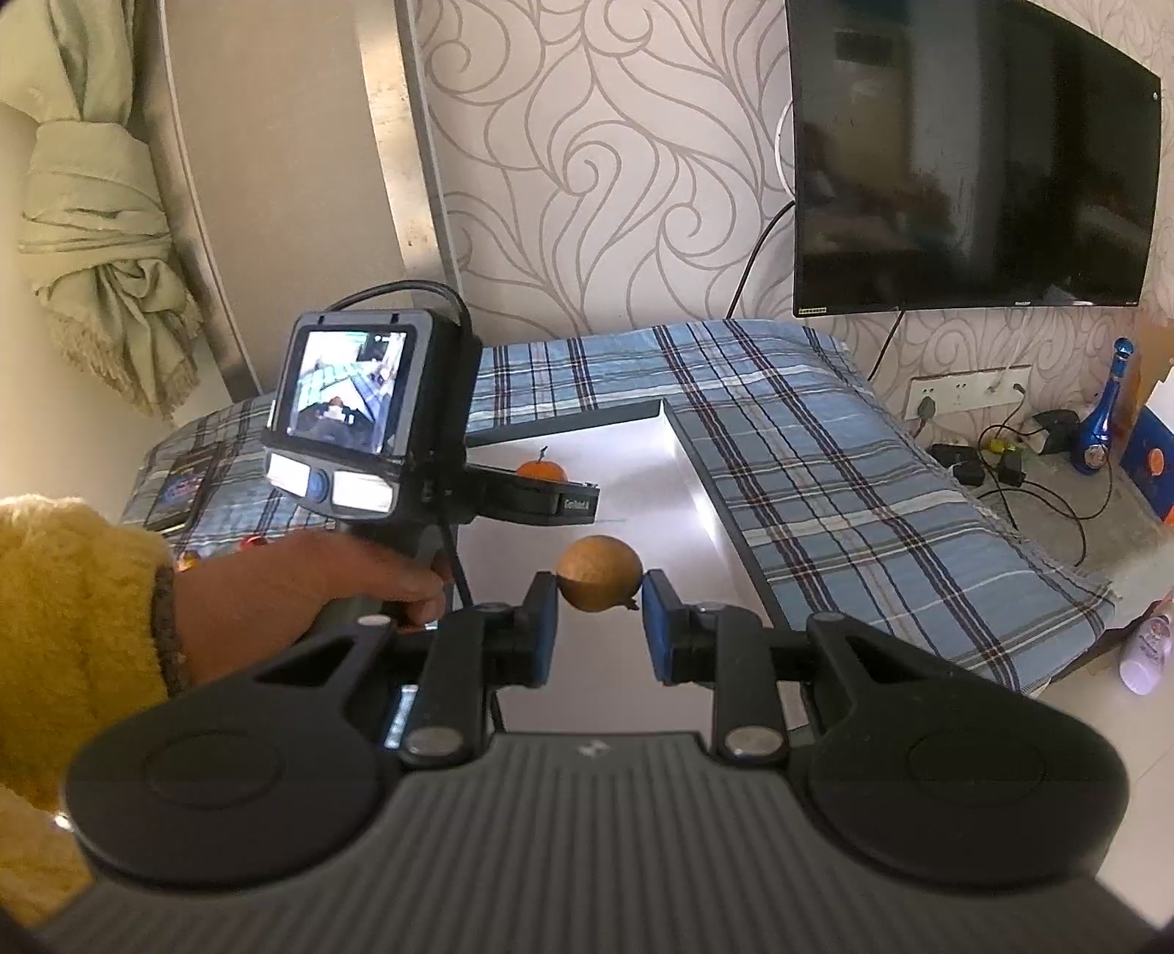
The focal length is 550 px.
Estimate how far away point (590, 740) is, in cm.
5.7
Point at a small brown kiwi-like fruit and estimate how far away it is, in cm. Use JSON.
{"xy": [601, 571], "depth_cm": 14.1}
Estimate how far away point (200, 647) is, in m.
0.13
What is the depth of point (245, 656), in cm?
13.9
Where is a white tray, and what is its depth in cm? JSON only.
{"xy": [654, 501], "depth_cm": 40.4}
